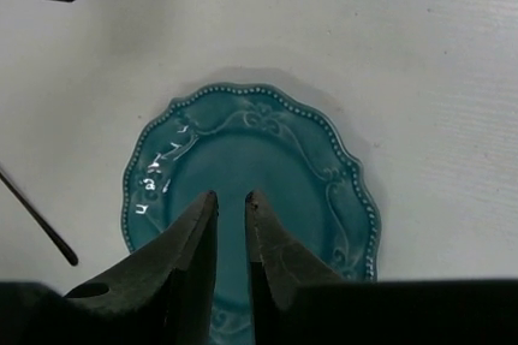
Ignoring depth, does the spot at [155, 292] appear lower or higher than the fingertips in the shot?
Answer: lower
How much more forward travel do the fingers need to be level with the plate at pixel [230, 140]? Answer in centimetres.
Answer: 14.3 cm
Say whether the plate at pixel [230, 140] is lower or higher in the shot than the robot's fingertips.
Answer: higher
